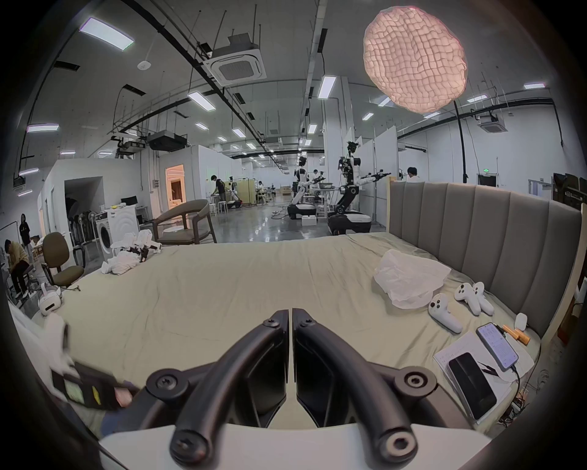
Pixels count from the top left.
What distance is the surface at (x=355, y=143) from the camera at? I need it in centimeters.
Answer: Roughly 244.4 centimeters.
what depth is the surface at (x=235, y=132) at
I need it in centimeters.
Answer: 645.4 centimeters.
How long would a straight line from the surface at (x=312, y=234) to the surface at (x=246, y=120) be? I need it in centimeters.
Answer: Just about 664.9 centimeters.
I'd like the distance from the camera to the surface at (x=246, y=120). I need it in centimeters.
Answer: Estimated at 646.6 centimeters.
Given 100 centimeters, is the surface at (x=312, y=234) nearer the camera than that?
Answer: nope
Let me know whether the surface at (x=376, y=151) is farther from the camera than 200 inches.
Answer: nope
